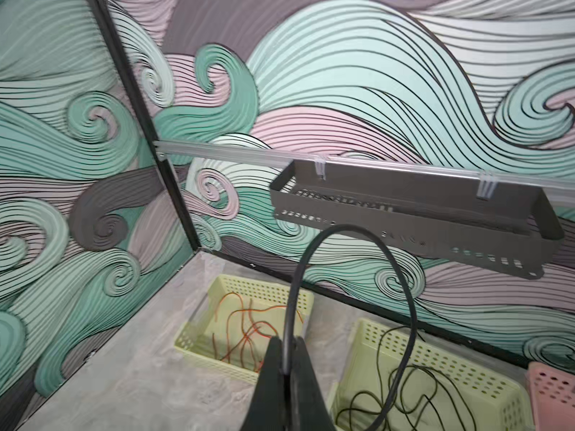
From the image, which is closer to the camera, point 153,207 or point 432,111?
point 432,111

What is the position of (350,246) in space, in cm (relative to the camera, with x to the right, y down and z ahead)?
(16.4, 7.4, 63.2)

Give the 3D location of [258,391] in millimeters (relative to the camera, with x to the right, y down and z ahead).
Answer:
(-8, 46, 69)

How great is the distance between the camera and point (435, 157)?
0.426 m

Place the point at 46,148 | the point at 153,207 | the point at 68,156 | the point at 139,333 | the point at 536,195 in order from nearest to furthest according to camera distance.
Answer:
the point at 536,195 → the point at 46,148 → the point at 68,156 → the point at 139,333 → the point at 153,207

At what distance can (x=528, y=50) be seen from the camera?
1.007 feet

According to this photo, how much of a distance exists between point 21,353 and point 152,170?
519 mm

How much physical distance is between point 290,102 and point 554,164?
1.428 feet

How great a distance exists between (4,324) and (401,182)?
879 mm

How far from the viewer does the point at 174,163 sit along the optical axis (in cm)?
77.8

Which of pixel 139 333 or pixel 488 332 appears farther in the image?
pixel 139 333

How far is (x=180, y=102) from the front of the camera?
0.628 metres

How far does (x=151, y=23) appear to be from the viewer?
541mm

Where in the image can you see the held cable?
[346, 225]

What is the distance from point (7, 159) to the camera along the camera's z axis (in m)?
0.491

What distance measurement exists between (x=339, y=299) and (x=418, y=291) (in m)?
0.209

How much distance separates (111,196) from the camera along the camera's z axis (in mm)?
677

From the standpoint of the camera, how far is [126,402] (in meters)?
0.552
